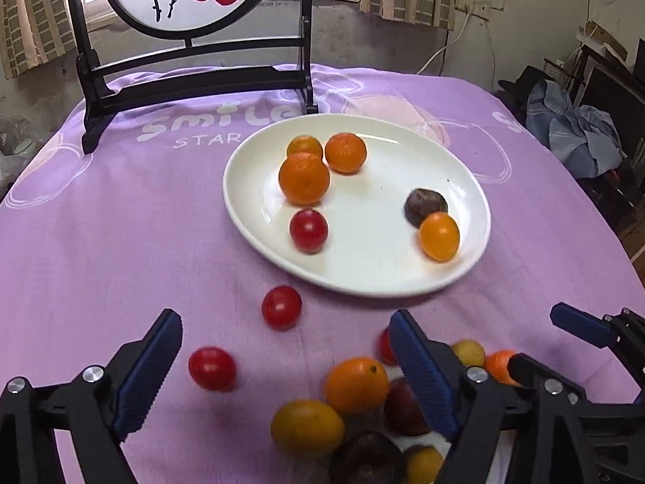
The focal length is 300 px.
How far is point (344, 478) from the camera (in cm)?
12.1
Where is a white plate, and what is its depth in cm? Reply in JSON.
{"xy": [387, 275], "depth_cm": 22.3}
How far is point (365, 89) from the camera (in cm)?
45.6
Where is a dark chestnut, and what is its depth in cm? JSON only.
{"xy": [366, 466], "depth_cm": 12.4}
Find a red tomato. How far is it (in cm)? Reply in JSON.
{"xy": [309, 230], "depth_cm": 22.3}
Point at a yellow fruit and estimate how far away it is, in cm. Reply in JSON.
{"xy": [307, 427], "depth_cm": 13.2}
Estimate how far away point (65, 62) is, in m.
0.78
